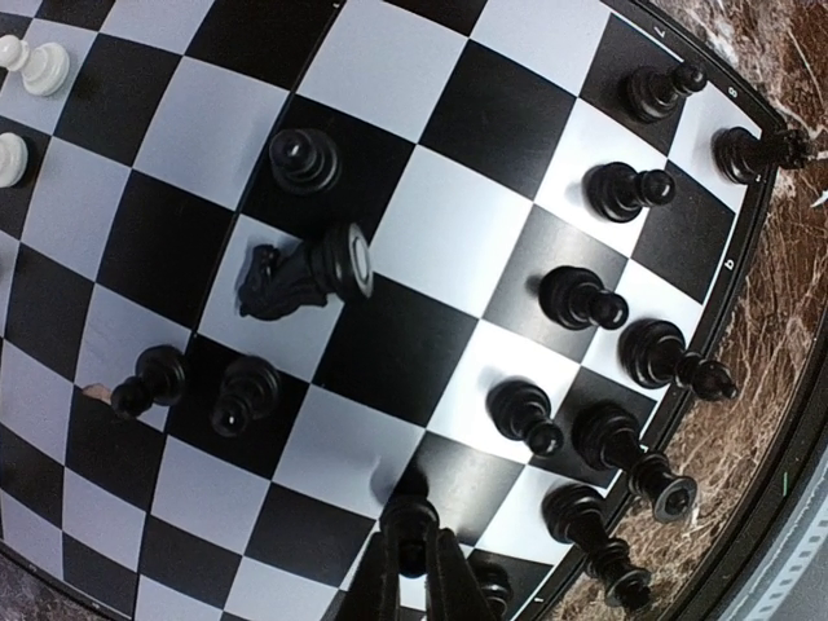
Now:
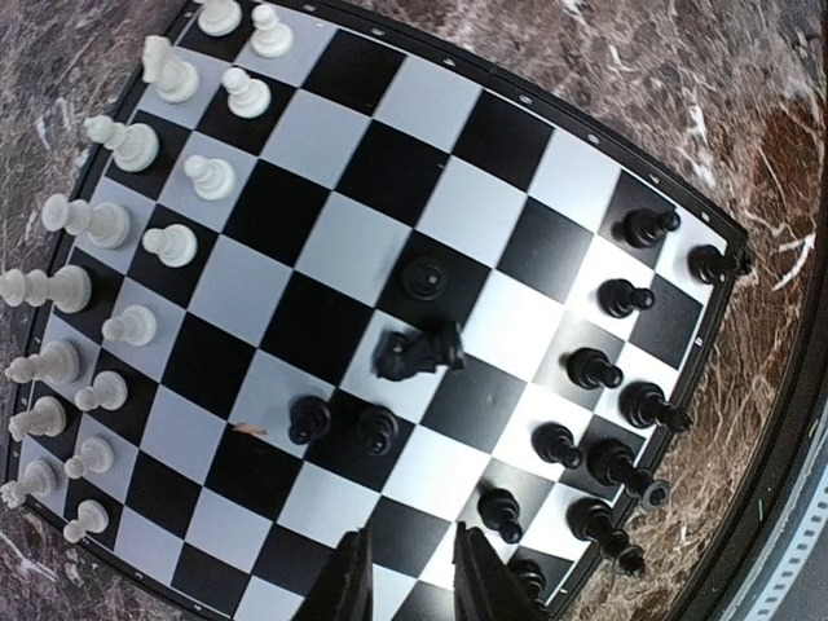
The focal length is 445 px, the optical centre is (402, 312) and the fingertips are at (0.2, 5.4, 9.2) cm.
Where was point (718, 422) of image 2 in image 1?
[745, 376]
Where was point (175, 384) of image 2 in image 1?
[17, 338]
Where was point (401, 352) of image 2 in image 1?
[270, 275]
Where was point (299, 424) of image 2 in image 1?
[127, 386]
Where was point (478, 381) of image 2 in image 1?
[398, 316]
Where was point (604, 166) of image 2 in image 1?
[585, 8]
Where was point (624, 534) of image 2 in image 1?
[622, 545]
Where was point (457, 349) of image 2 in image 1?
[345, 266]
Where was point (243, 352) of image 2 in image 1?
[81, 289]
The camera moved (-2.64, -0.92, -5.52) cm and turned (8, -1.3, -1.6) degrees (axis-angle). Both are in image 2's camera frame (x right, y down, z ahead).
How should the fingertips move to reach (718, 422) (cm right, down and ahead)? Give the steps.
In image 1: (745, 376)
Lens distortion: too large to triangulate
Estimated depth ≈ 18.4 cm
Right of the camera ≈ 16.2 cm
Down from the camera ≈ 5.7 cm
From the fingertips = (right, down, depth) − fingertips = (16.2, 5.7, 18.4) − (0.2, 5.4, 9.2) = (16.0, 0.3, 9.2) cm
Between the fingers? no
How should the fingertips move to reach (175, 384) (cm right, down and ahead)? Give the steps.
In image 1: (17, 338)
Lens distortion: too large to triangulate
Estimated depth ≈ 15.5 cm
Right of the camera ≈ -8.8 cm
Down from the camera ≈ 2.8 cm
From the fingertips = (right, down, depth) − fingertips = (-8.8, 2.8, 15.5) − (0.2, 5.4, 9.2) = (-9.0, -2.6, 6.3) cm
Between the fingers? no
